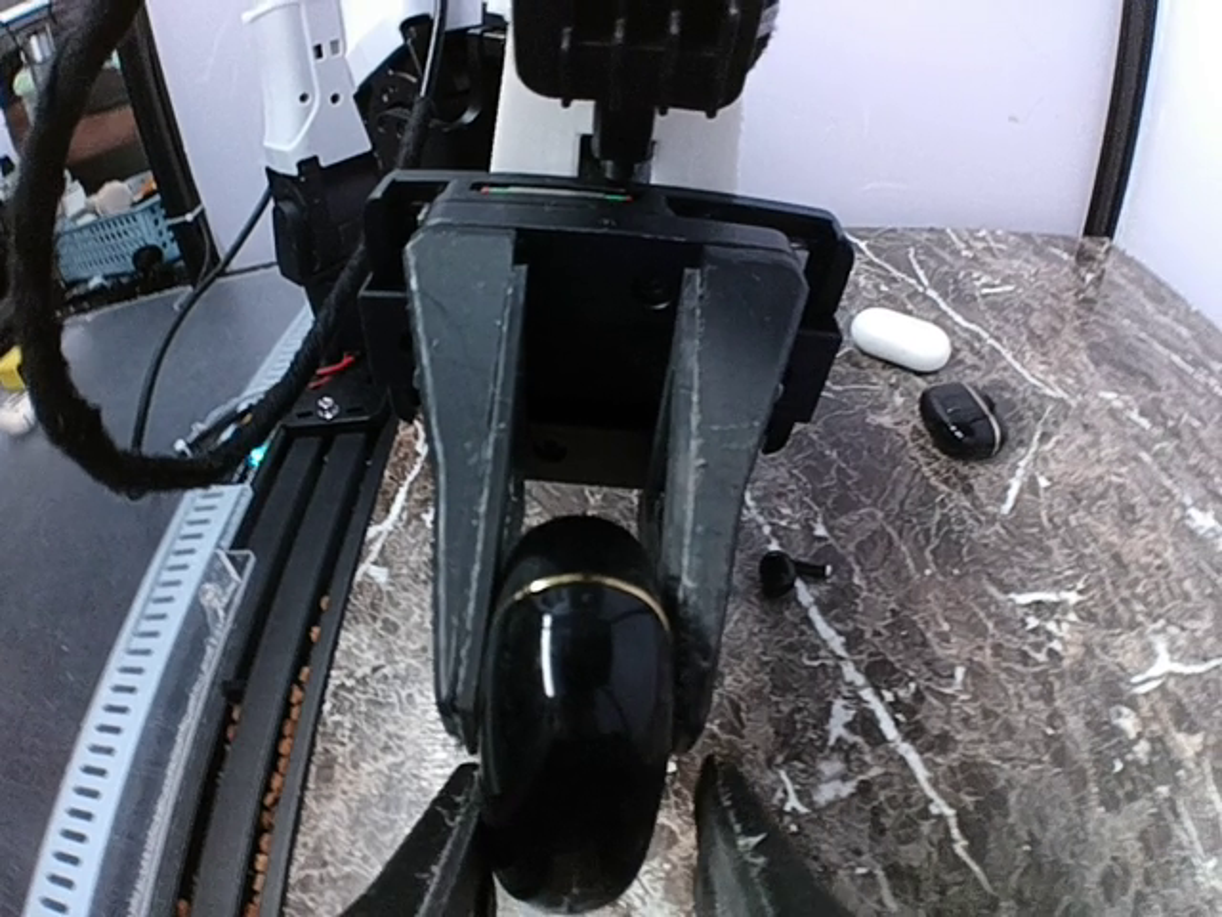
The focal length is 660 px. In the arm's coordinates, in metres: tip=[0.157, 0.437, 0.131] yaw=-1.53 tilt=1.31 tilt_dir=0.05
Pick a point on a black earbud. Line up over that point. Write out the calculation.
Black earbud: at (778, 568)
Going straight down, the gripper lands at: (595, 792)
Gap right in the picture ~ 0.072 m
Gap up in the picture ~ 0.135 m
Picture right, in the arm's axes = (cos(yaw), sin(yaw)) = (cos(-1.53), sin(-1.53)) = (0.041, -0.999)
Picture up, in the arm's axes = (-sin(yaw), cos(yaw)) = (0.999, 0.041)
Move = gap right * picture right + gap up * picture up = 0.072 * (0.041, -0.999) + 0.135 * (0.999, 0.041) = (0.138, -0.066) m
Goal = tip + move = (0.157, 0.437) + (0.138, -0.066) = (0.295, 0.371) m
Distance to move = sqrt(0.138**2 + (-0.066)**2) = 0.153 m
Lined up before moving (within 0.02 m)? 0.153 >= 0.02, so no
